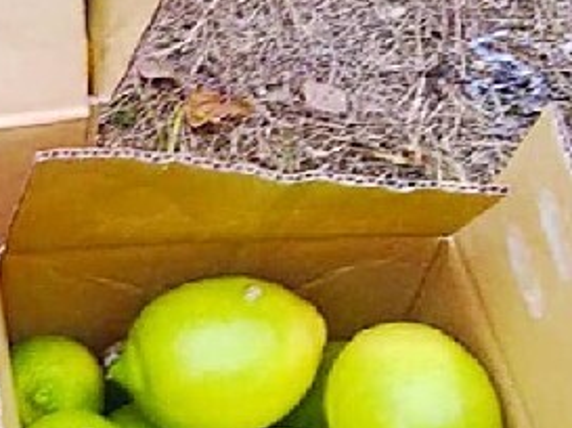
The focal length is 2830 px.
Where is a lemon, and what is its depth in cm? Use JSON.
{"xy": [221, 357], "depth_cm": 124.0}
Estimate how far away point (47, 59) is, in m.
1.29
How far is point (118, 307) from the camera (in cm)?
130.9
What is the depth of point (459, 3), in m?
1.79
